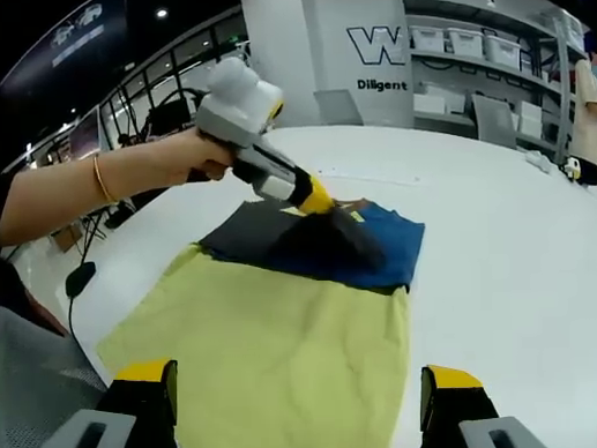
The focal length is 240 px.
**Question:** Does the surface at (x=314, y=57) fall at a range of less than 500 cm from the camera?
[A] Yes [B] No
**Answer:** A

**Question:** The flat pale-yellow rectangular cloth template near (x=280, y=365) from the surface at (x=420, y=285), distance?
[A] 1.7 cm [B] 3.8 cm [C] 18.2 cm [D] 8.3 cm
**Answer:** C

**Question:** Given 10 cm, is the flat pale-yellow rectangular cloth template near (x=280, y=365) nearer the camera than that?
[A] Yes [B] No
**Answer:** B

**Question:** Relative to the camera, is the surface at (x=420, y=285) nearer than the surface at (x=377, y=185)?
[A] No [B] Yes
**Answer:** B

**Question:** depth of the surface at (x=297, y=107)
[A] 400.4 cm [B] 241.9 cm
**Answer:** B

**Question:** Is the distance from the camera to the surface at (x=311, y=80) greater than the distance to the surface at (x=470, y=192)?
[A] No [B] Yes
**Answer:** B

